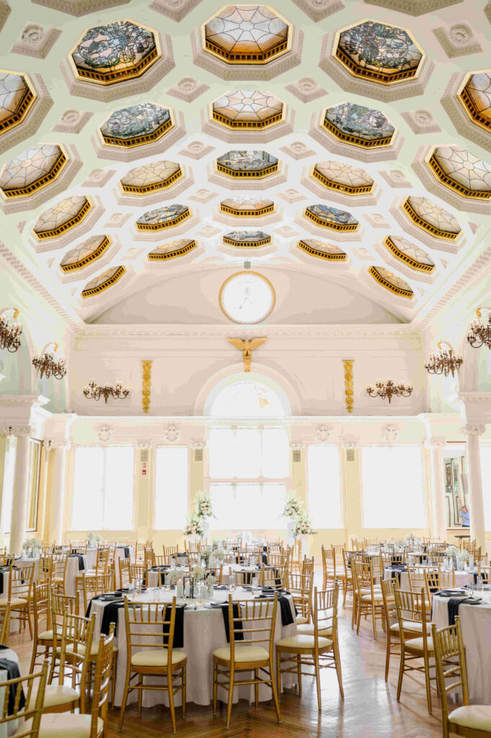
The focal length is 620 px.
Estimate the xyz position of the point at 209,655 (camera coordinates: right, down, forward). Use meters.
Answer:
(-0.35, 2.81, 6.09)

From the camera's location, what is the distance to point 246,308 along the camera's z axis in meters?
20.0

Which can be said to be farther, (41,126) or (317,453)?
(317,453)

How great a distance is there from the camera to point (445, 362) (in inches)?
554

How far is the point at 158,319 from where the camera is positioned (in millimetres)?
19797

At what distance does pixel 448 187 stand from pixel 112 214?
25.3 feet

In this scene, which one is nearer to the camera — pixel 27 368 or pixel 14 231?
pixel 14 231

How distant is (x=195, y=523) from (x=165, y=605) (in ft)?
33.5

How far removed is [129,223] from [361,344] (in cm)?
834

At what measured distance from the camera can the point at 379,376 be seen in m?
19.6

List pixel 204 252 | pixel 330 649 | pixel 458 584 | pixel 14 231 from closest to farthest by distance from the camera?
1. pixel 330 649
2. pixel 458 584
3. pixel 14 231
4. pixel 204 252

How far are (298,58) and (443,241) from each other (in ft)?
19.6

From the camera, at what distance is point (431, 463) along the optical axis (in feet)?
62.2

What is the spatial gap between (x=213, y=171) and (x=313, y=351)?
7.11 m

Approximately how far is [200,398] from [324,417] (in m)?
3.89

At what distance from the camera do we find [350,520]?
742 inches

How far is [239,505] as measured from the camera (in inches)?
765

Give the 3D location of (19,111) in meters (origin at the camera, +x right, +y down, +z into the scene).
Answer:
(-3.71, -4.22, 10.16)

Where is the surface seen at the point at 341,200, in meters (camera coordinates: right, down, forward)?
(2.31, -4.06, 14.96)

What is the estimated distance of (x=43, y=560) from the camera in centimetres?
1062

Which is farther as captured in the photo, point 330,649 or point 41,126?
point 41,126

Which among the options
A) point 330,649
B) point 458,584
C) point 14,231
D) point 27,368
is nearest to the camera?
point 330,649

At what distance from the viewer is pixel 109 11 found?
848 centimetres
